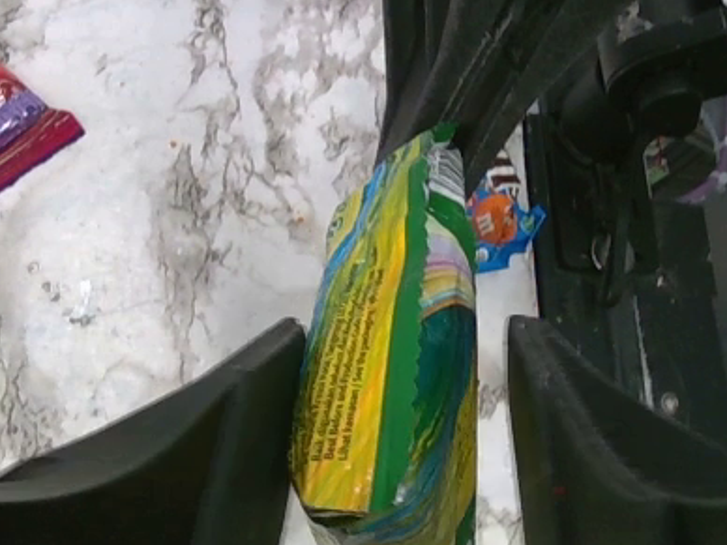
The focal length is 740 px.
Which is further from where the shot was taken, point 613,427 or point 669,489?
point 613,427

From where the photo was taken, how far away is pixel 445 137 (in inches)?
6.75

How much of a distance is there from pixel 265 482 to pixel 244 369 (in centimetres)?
1.7

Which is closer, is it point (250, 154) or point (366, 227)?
point (366, 227)

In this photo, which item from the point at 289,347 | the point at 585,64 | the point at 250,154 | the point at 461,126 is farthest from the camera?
the point at 585,64

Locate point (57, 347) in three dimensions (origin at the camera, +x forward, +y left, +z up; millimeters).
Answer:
(371, 146, -36)

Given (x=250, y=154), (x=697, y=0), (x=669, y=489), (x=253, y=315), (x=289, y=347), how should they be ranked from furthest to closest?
(x=250, y=154) → (x=253, y=315) → (x=697, y=0) → (x=289, y=347) → (x=669, y=489)

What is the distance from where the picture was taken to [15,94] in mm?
387

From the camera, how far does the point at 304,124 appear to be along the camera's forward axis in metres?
0.440

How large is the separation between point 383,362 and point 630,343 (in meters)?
0.357

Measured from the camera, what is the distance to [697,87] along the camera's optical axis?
0.355m

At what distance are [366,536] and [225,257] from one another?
11.72 inches

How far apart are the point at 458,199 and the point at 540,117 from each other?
34.3 cm

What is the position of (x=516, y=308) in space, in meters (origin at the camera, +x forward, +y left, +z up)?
(0.430, -0.091, -0.021)

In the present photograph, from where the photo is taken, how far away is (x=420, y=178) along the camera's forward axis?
157 millimetres

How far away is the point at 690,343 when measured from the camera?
0.445 m

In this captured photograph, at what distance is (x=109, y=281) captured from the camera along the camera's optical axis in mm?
386

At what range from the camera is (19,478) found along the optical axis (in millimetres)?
78

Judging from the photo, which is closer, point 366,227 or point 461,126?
point 366,227

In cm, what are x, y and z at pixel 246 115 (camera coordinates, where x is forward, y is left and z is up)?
(43.4, 6.7, 9.2)

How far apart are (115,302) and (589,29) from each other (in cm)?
29.3

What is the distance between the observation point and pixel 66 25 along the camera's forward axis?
0.428m

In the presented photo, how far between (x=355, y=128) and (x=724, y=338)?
0.886 ft
